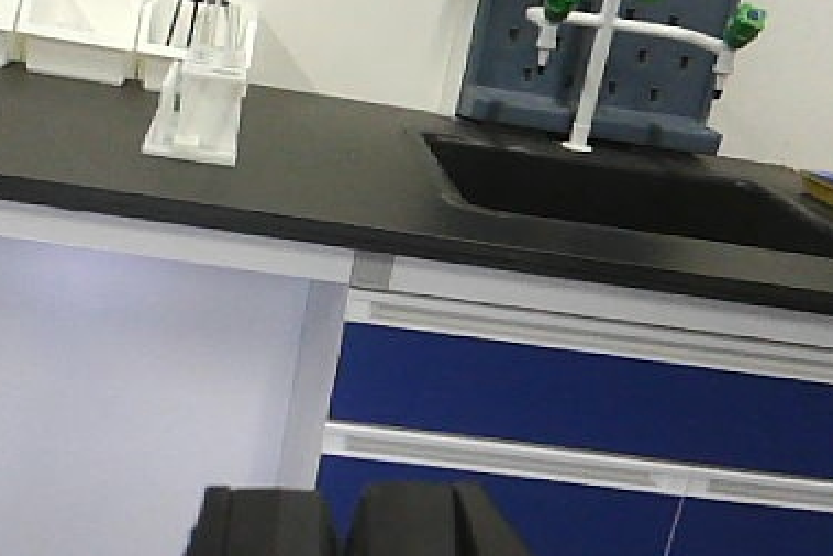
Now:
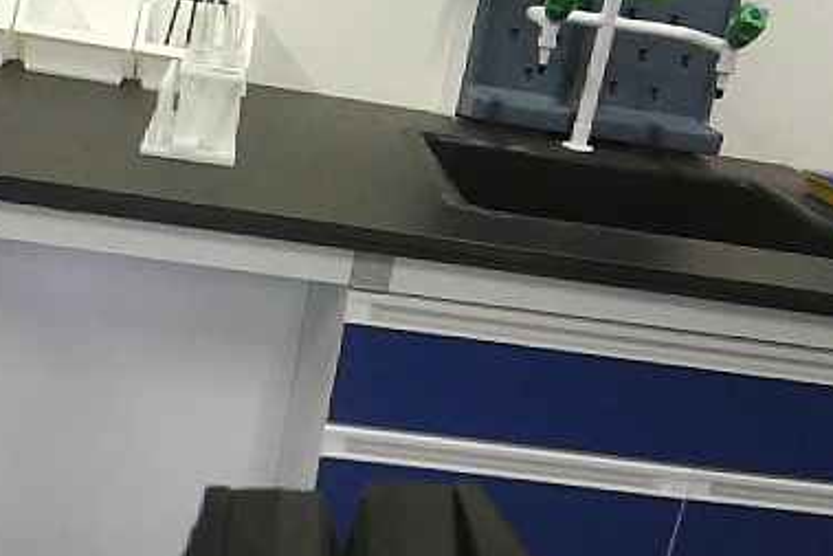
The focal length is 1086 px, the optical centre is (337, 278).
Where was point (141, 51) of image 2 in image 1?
[143, 52]
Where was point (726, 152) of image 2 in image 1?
[724, 153]
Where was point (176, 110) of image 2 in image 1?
[178, 111]
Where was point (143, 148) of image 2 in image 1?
[145, 148]
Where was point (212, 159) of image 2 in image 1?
[213, 159]
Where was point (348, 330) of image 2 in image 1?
[348, 329]
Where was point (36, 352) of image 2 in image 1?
[38, 351]
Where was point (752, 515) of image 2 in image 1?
[750, 512]
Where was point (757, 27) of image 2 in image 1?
[754, 28]
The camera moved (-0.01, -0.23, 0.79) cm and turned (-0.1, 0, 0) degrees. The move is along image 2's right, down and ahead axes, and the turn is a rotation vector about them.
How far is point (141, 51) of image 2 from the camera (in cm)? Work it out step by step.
In image 1: (143, 52)
Lens distortion: small
Corrected for the turn = (143, 52) rotated by (0.1, 0, 0) degrees = (143, 50)
Parallax in x = 143 - 141 = 2 px, too small to triangulate
Estimated depth ≈ 143.5 cm
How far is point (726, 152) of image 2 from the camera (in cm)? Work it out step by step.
In image 1: (724, 153)
Lens distortion: small
Corrected for the turn = (724, 153) rotated by (0.1, 0, 0) degrees = (724, 151)
Parallax in x = 724 - 726 = -2 px, too small to triangulate
Estimated depth ≈ 177.7 cm
